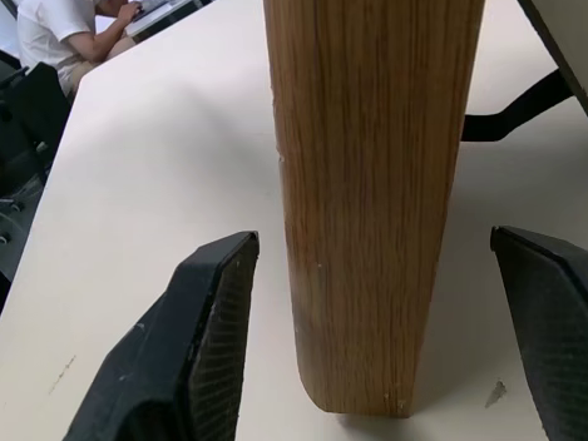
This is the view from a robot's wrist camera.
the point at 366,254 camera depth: 9.4 centimetres
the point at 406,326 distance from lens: 10.4 centimetres
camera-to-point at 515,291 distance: 9.1 centimetres
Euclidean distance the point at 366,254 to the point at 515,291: 2.9 centimetres
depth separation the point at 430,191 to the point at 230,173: 18.1 centimetres
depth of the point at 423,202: 8.6 centimetres
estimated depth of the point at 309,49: 7.5 centimetres
